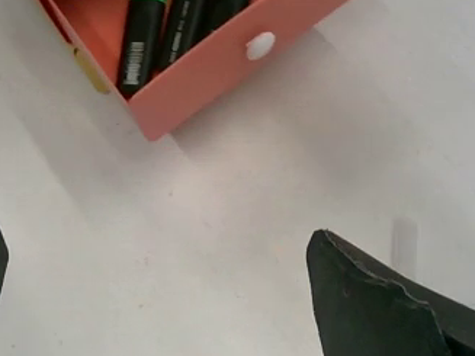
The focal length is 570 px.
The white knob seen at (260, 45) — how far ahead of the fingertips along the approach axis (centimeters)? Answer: Approx. 20.8 centimeters.
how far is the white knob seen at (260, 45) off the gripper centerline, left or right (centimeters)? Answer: Should be 5.6 centimeters right.
